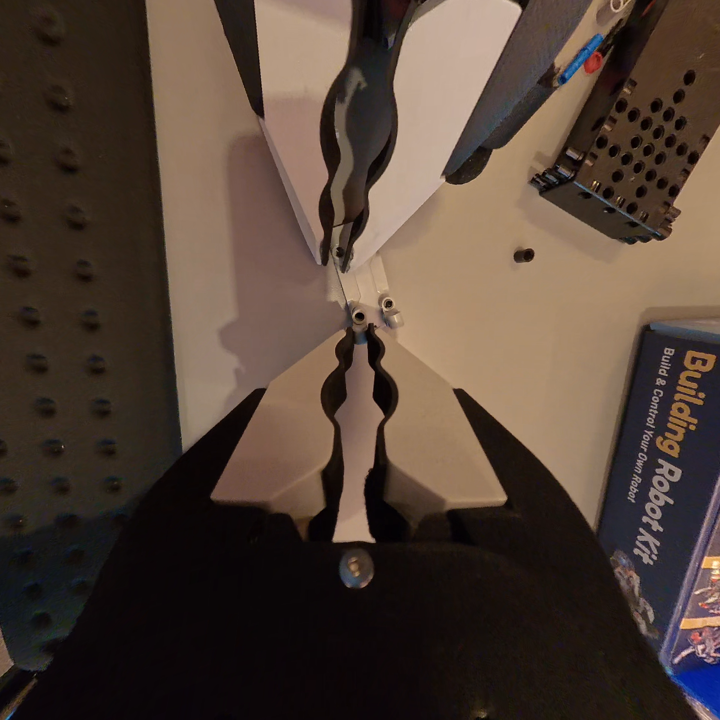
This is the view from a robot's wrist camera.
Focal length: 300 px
Operator: Say which is nearer to the lens: the grey pin at x=359, y=316 or the spot at pixel x=451, y=77.
Robot: It looks like the spot at pixel x=451, y=77 is nearer.
Operator: Need depth of the spot at pixel x=131, y=213 from the camera.
Robot: About 13.5cm.
Operator: Say the depth of the dark blue kit box at x=670, y=487.
Robot: Maybe 18.1cm.
Operator: I'm checking: the spot at pixel x=360, y=413 further than 10cm from the camera? (yes/no)
Robot: yes
Operator: Taking depth into account, what's the distance between the dark blue kit box at x=670, y=487 and the spot at pixel x=360, y=413?
Robot: roughly 19.1cm
Operator: What distance separates the spot at pixel x=719, y=201 from the camera?
Robot: Roughly 18.2cm from the viewpoint.
Operator: how far the spot at pixel x=719, y=201 from the grey pin at x=359, y=316
Robot: Best guess: 22.9cm.
Operator: 36cm: is the spot at pixel x=703, y=511 farther than that from the camera? (yes/no)
Robot: no
